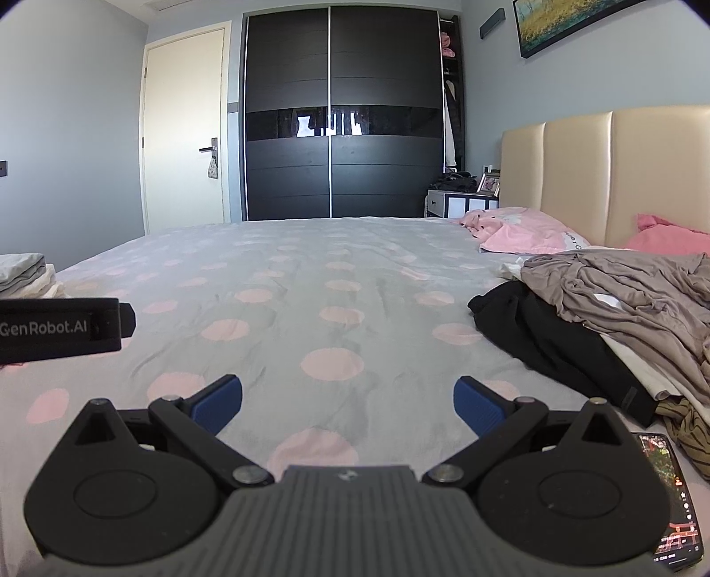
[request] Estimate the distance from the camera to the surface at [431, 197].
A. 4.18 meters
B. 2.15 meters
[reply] B.
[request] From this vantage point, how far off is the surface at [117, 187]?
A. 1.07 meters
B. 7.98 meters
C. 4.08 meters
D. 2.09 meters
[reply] D.
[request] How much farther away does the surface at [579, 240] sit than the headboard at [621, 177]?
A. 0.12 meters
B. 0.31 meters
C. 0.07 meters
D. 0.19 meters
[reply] D.
